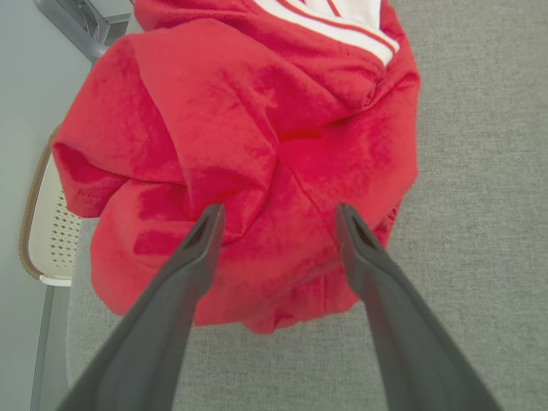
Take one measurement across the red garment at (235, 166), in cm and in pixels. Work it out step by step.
Real span ≈ 17.6 cm
Edge pixels: (57, 166), (415, 166)
Span in the image = 415 − 57 = 358 px
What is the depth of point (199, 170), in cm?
11.8
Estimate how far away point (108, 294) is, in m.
0.143
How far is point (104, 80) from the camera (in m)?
0.135
